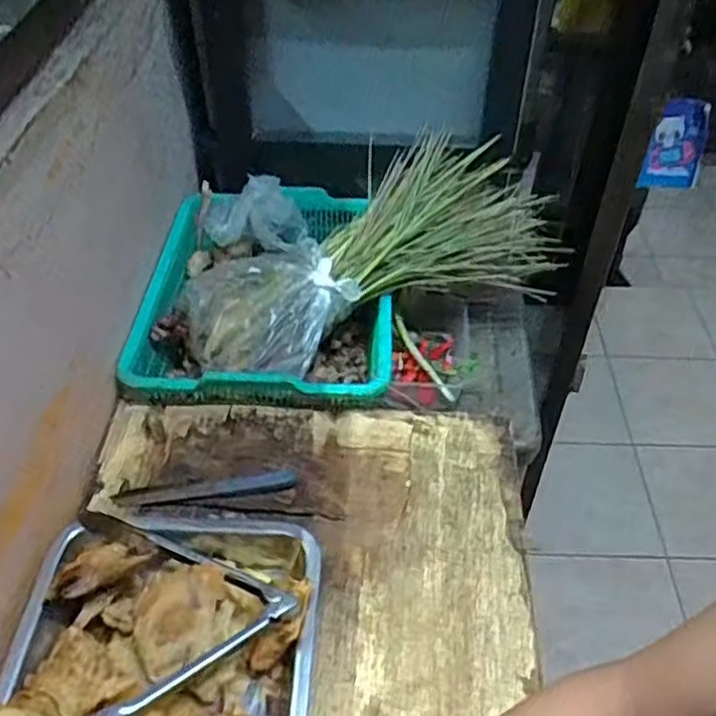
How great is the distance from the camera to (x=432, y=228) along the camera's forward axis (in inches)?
35.09

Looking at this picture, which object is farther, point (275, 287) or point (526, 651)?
point (275, 287)

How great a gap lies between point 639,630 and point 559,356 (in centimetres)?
61.5

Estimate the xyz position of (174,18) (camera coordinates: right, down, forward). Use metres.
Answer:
(-0.232, -0.430, 0.922)

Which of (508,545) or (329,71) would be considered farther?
(329,71)

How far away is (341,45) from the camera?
1.063m

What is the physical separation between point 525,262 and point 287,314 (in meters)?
0.304

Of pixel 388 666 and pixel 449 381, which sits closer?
pixel 388 666

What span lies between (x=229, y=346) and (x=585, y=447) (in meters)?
1.092

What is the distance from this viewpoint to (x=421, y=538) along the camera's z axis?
27.62 inches

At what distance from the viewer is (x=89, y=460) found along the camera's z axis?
74.6 centimetres

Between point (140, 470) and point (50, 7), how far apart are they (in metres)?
0.456

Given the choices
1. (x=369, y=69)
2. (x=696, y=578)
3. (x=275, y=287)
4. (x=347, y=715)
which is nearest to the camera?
(x=347, y=715)

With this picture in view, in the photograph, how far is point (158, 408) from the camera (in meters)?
0.796

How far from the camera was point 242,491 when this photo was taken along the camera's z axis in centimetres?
73.3

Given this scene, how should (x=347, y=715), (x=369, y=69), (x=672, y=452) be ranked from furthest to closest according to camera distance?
(x=672, y=452) > (x=369, y=69) > (x=347, y=715)

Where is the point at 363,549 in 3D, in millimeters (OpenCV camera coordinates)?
(5, 183, 695)

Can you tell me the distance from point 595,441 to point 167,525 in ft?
4.065

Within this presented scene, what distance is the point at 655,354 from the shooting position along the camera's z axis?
186.5cm

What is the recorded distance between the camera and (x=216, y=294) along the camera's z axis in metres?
0.851

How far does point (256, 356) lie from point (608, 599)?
3.365ft

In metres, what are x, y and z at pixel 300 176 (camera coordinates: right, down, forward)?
(-0.082, -0.261, 1.046)

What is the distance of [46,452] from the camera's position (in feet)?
2.132
